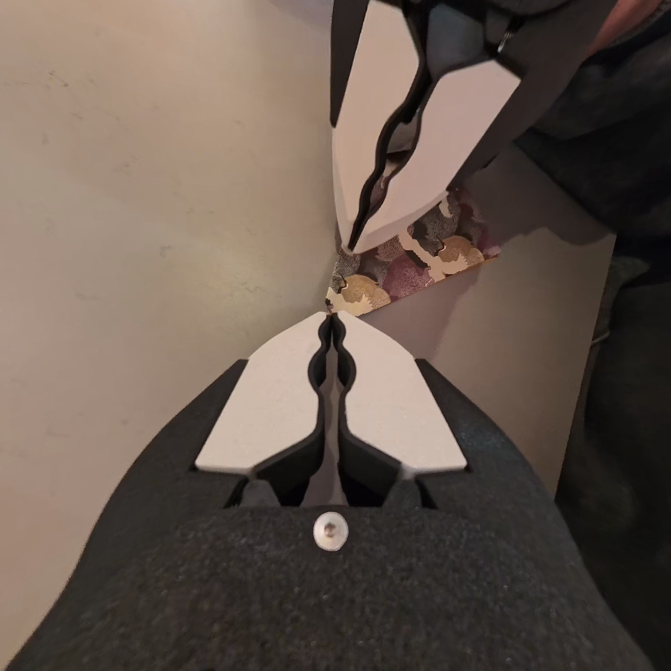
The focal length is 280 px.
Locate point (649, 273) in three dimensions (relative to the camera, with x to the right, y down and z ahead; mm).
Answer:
(246, -49, 220)

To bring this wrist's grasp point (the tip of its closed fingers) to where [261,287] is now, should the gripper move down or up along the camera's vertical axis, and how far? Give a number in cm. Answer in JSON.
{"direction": "up", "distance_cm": 1.9}

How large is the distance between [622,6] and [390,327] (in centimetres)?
15.8

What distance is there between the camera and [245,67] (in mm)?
195

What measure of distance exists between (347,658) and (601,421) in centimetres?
23.0

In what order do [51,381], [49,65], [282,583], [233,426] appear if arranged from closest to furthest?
[282,583]
[233,426]
[51,381]
[49,65]

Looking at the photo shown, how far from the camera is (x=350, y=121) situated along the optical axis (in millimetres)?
124

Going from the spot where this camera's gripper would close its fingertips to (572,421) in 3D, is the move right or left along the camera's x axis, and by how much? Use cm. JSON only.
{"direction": "right", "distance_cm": 16.4}

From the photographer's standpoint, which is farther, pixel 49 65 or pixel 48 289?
pixel 49 65

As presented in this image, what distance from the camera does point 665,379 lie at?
16.5cm

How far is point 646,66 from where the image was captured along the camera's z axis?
0.145 meters

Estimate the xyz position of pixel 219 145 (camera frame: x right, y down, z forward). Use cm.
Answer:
(-7.4, -12.1, 18.0)

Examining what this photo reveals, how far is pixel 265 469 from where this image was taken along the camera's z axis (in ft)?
0.207

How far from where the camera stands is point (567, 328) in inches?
7.93

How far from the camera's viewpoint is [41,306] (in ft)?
0.474

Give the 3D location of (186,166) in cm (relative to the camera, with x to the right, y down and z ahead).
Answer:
(-9.2, -10.4, 17.3)

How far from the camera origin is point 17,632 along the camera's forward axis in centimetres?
11.9

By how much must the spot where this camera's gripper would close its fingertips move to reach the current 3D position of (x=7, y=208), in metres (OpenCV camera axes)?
(-0.174, -0.058, 0.007)

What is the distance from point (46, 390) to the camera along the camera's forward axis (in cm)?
13.8

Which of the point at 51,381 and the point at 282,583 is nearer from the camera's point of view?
the point at 282,583

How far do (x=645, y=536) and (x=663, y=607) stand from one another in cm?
3.0

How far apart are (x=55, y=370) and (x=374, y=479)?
0.166 meters

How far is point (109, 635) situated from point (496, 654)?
52mm

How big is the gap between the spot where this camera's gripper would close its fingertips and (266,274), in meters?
0.055

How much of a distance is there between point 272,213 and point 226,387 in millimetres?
132

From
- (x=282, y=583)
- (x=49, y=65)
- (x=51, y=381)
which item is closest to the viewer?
(x=282, y=583)

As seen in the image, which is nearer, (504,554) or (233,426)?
(504,554)
